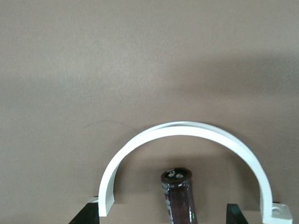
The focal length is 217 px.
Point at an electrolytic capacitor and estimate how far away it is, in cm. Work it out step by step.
Location: (179, 203)
Edge pixels: (166, 205), (194, 201)
Apparent size = √((194 - 166)² + (205 - 201)²) = 28 px
Real size ≈ 2.6 cm
Distance = focal length · real size / apparent size = 217 · 2.6 / 28 = 20.2 cm
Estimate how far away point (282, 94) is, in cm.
18.6
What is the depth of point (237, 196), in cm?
21.7
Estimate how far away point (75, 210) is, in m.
0.239
